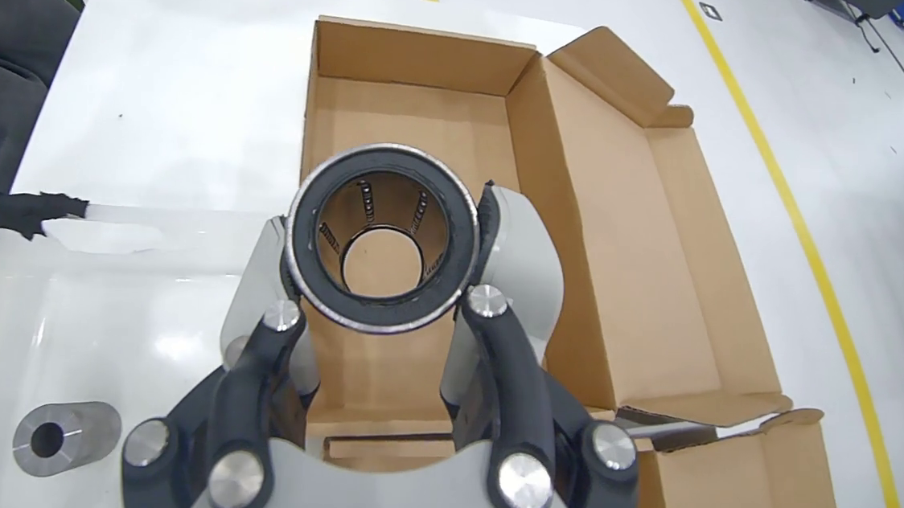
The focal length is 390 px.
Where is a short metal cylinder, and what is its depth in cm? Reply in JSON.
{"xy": [59, 437], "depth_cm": 20.9}
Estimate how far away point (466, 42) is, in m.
0.353
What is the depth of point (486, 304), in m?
0.088
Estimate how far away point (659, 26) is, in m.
1.632
